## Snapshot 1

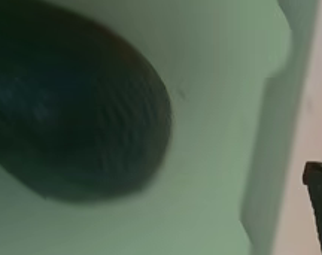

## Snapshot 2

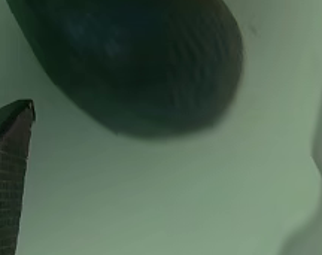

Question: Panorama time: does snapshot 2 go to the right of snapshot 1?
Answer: No

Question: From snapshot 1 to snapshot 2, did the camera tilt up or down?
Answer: Down

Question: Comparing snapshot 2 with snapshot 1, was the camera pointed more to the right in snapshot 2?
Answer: No

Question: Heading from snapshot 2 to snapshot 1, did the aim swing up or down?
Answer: Up

